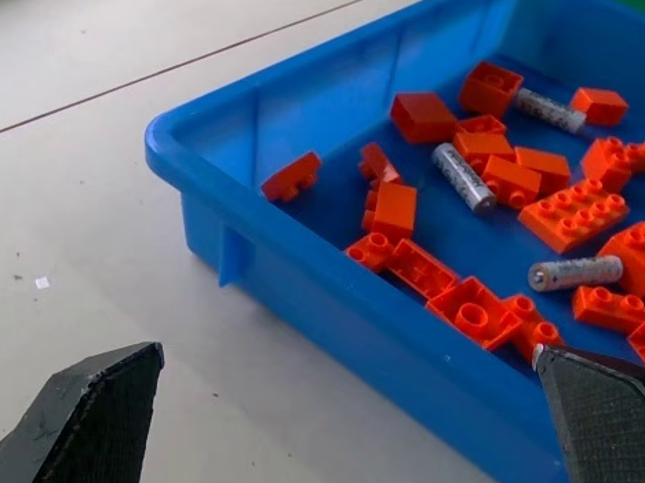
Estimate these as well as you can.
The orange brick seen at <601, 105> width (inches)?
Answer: 0.9 inches
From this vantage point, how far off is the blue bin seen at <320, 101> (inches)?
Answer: 10.0 inches
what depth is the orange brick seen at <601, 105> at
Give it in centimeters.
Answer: 34.9 centimeters
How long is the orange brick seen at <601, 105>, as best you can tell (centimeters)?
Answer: 3.4 centimeters
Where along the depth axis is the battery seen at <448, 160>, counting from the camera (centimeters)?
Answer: 28.3 centimeters
